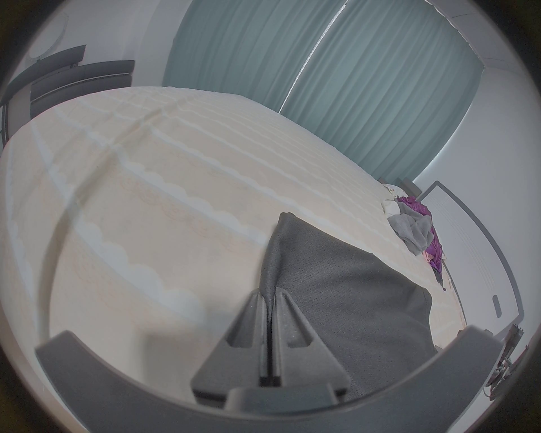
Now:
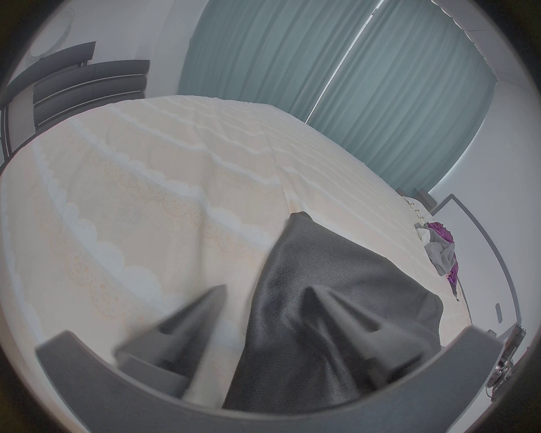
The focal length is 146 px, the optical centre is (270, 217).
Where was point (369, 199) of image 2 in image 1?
[294, 153]
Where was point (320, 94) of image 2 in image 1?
[293, 83]
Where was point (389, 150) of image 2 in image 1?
[367, 137]
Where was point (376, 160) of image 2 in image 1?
[354, 148]
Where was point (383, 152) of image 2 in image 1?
[361, 138]
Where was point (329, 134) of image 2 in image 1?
[304, 121]
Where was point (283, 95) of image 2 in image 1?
[257, 86]
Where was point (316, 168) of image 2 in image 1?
[219, 120]
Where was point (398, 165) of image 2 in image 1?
[378, 152]
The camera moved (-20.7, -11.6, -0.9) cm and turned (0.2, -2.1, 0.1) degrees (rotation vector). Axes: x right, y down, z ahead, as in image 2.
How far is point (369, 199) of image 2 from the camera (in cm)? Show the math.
Match in image 1: (294, 153)
Lens distortion: too large to triangulate
Depth by eye ≈ 36.9 cm
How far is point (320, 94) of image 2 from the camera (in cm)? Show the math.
Match in image 1: (293, 83)
Lens distortion: too large to triangulate
Depth by eye ≈ 105.7 cm
